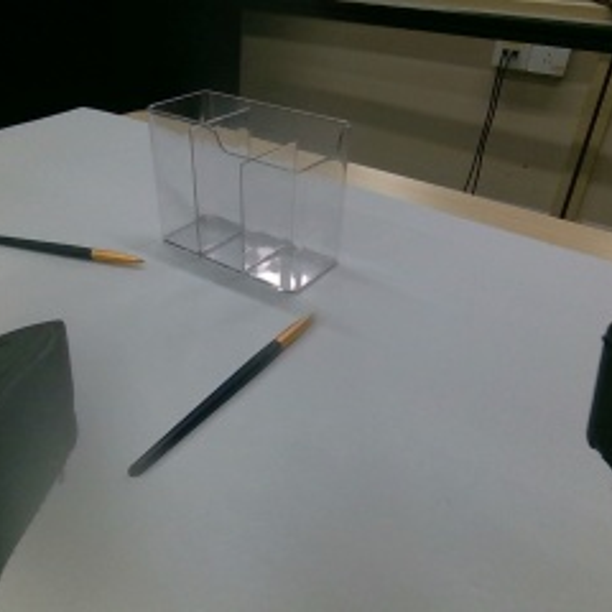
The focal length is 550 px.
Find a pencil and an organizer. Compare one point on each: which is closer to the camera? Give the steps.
Pencil: at (256, 363), depth: about 29.9 cm
Organizer: at (223, 210), depth: about 36.2 cm
Comparison: 29.9 < 36.2
Answer: pencil
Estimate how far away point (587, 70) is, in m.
1.276
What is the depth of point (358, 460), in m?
0.250
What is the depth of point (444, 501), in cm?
23.3
